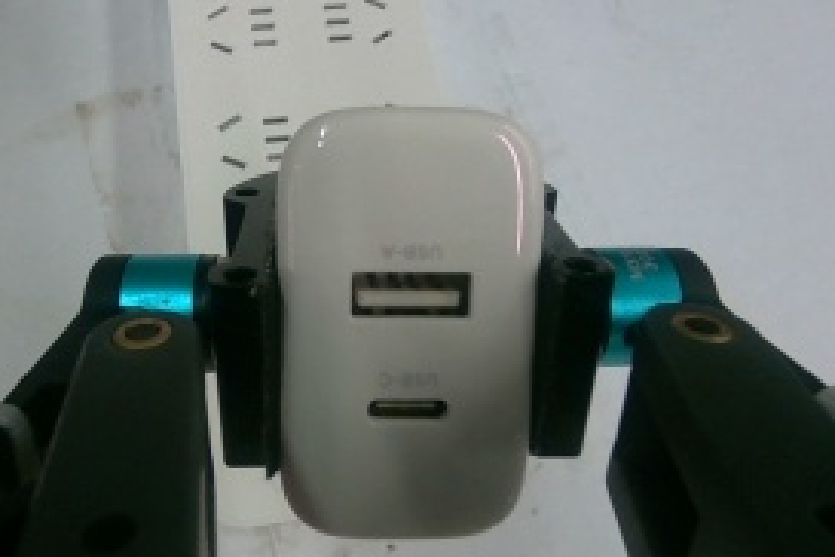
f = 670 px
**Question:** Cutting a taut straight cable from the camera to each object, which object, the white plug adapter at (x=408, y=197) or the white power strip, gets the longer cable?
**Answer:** the white power strip

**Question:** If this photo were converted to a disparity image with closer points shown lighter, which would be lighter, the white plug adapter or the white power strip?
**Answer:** the white plug adapter

